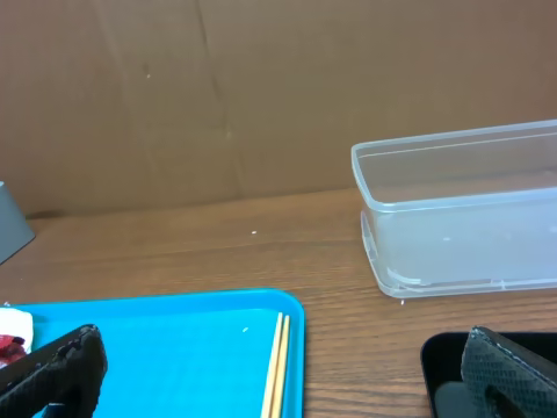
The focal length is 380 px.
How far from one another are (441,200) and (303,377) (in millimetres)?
184

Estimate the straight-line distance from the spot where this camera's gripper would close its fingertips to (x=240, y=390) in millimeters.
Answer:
234

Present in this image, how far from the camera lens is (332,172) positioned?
2.029ft

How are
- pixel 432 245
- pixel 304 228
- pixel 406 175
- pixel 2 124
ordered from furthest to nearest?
pixel 2 124 → pixel 304 228 → pixel 406 175 → pixel 432 245

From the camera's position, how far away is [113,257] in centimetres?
54.3

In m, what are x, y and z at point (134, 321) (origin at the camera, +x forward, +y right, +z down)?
(0.400, -0.153, 0.119)

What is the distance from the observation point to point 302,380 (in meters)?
0.29

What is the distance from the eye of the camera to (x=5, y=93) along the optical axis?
2.002 feet

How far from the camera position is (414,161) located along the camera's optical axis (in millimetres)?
472

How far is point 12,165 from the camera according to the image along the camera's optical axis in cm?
67.5

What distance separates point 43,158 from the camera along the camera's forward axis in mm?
661

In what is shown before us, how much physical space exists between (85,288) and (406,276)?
388mm

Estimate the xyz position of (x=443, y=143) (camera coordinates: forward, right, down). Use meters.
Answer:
(0.459, 0.203, -0.081)

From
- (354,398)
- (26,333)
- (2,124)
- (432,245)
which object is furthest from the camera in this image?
(2,124)

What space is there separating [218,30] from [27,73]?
1.045 feet

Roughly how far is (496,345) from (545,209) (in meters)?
0.29

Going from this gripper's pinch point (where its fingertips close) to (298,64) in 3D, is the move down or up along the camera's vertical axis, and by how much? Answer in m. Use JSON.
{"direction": "up", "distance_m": 0.244}

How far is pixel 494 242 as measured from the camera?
0.34m

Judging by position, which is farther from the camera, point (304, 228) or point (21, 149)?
point (21, 149)

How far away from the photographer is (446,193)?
1.614ft

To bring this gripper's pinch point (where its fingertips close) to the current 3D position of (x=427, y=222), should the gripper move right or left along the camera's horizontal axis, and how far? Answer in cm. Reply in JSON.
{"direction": "right", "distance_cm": 12.9}

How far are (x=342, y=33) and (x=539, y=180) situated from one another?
0.32 m

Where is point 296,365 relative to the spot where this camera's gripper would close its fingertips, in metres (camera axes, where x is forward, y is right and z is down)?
(0.208, 0.014, 0.091)

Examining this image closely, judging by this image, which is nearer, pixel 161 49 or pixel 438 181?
pixel 438 181

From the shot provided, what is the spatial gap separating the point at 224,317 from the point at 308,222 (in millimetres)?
211

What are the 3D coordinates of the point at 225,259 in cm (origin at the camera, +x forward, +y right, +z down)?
(48.8, -6.8, 6.5)

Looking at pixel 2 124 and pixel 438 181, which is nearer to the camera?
pixel 438 181
